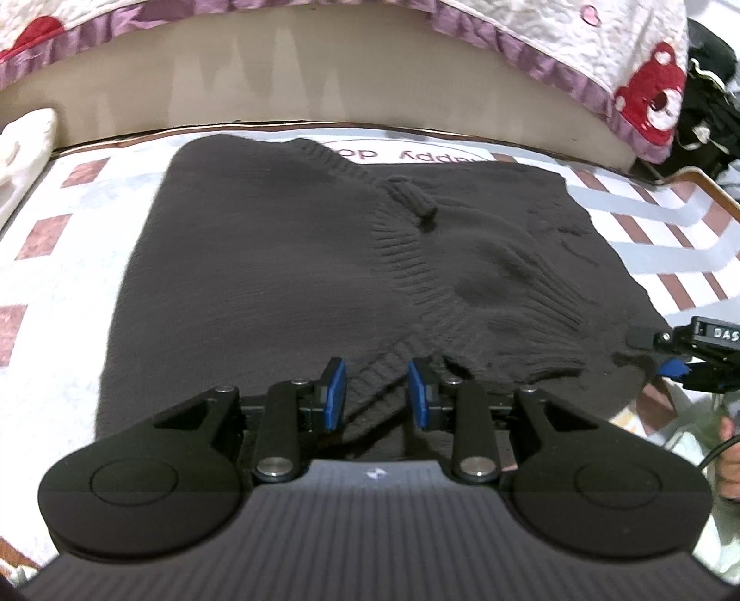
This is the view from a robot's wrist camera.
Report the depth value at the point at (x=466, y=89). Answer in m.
0.411 m
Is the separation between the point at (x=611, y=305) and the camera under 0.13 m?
No
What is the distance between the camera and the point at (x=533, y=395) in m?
0.087 m
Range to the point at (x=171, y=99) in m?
0.359 m
